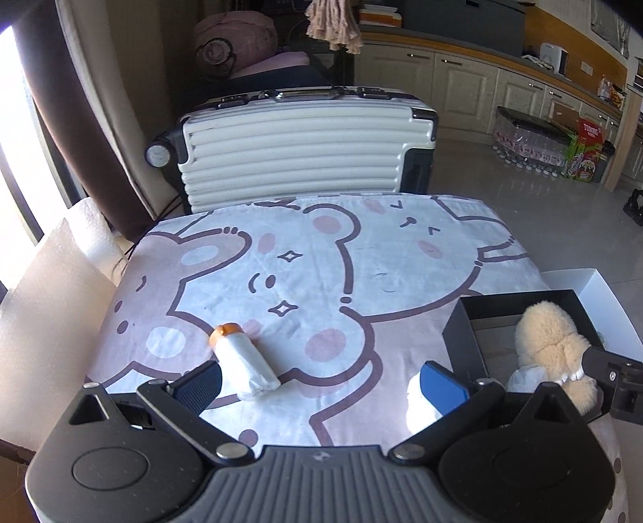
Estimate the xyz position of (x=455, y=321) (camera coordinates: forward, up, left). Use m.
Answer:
(0.312, -0.029, -0.150)

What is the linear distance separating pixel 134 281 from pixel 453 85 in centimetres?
145.4

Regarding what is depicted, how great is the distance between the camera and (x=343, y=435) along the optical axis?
0.913 feet

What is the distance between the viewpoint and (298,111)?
0.428 metres

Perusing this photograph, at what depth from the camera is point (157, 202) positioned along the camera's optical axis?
52.8 cm

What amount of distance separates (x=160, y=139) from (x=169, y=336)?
0.350 metres

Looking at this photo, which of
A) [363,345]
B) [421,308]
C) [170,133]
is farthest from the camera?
[170,133]

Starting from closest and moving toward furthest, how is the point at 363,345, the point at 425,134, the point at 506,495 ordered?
the point at 506,495 → the point at 363,345 → the point at 425,134

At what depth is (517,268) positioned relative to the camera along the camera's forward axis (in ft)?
1.396

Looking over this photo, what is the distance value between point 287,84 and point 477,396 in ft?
2.331

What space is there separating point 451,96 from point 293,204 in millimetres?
1155

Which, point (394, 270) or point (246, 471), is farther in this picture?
point (394, 270)

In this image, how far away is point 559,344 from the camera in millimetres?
256

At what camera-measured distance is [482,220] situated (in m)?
0.513

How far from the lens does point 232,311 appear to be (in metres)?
0.385

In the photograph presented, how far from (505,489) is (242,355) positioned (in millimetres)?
284

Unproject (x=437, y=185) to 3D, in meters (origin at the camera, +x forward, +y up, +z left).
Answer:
(0.946, 0.382, -0.406)

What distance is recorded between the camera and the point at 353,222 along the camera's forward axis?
500 mm

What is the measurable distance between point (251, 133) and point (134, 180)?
23.5 cm

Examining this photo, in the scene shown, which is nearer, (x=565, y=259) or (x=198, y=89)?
(x=198, y=89)

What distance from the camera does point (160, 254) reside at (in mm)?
476

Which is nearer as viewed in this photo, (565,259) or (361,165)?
(361,165)

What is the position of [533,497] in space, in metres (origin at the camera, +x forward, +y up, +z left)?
(0.038, -0.040, -0.042)
